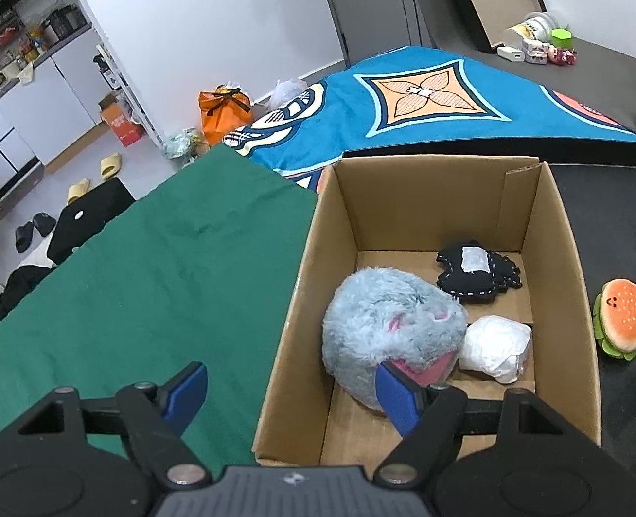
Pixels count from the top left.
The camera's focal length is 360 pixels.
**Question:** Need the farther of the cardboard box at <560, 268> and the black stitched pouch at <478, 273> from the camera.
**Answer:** Probably the black stitched pouch.

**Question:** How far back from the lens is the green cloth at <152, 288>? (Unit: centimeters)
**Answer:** 35.7 centimeters, roughly.

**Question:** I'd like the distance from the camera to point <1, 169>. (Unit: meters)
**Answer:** Point <1, 169> sits about 1.974 meters away.

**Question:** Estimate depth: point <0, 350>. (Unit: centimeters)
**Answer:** Estimated at 36.6 centimeters.

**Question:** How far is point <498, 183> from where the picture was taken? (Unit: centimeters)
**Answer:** Roughly 21.5 centimeters.

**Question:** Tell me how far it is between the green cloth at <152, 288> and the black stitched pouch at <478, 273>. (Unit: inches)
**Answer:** I'd say 12.4 inches.

